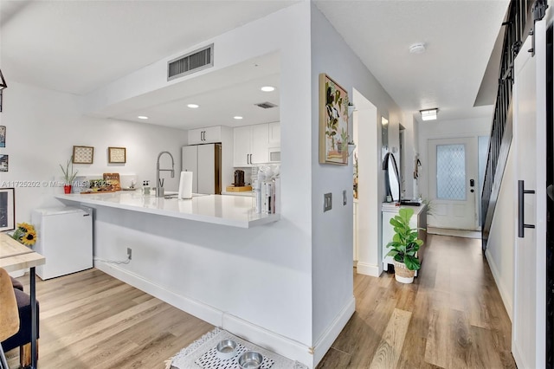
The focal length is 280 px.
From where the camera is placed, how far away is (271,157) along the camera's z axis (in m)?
4.87

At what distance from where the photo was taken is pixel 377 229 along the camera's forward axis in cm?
324

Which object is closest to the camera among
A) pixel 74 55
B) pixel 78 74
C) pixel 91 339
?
pixel 91 339

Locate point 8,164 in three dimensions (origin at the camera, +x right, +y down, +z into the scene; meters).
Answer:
(-3.07, -0.23, 3.17)

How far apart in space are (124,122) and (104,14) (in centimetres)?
276

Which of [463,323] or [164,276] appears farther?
[164,276]

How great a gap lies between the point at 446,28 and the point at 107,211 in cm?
384

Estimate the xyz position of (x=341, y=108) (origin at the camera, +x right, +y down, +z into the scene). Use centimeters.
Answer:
(48, -57, 208)

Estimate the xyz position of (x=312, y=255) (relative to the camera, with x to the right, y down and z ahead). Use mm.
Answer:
(222, 435, 1710)

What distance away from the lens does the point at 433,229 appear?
19.6 ft

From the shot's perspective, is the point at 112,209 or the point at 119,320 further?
the point at 112,209

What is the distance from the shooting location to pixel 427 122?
5.87 metres

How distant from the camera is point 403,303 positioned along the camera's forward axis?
256cm

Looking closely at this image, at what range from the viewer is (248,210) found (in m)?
1.90

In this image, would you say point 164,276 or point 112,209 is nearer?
point 164,276

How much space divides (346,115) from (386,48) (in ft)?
2.26

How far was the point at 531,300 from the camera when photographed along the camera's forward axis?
1453 millimetres

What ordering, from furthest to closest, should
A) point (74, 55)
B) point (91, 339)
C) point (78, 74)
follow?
point (78, 74), point (74, 55), point (91, 339)

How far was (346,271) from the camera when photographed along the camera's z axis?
232 centimetres

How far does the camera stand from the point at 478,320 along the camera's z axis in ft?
7.40

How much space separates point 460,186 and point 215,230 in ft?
18.6

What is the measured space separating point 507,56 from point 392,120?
1.59m

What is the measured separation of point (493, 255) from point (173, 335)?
3713 millimetres
